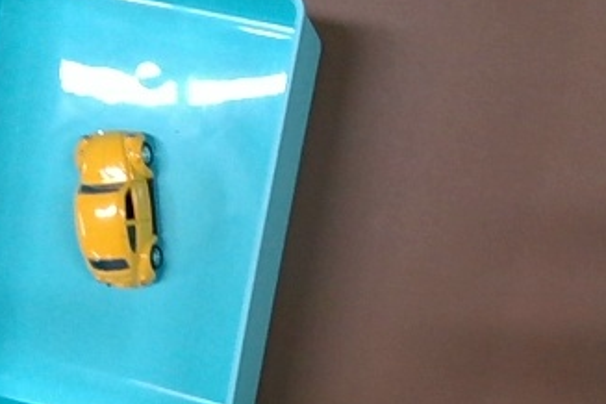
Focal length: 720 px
Input: For the yellow beetle car to be deleted by the crop, which half of the frame should be trimmed off, right or left?
Output: left
Input: If every pixel's y were replaced by height minus y, which side would the yellow beetle car land on, right or left?
Output: left
